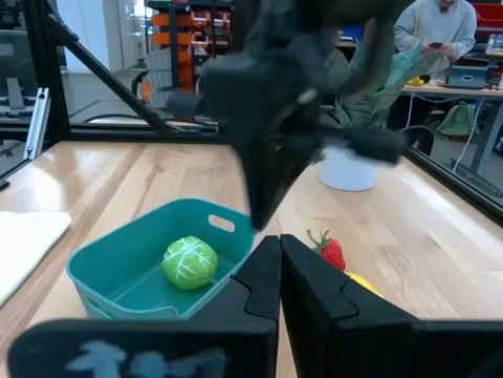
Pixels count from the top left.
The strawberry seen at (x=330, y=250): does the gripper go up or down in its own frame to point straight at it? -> Move down.
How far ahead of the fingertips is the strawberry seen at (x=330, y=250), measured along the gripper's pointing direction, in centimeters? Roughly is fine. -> 23 centimeters or so.
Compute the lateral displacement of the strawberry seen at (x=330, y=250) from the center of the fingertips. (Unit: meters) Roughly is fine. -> Roughly 0.08 meters to the right.
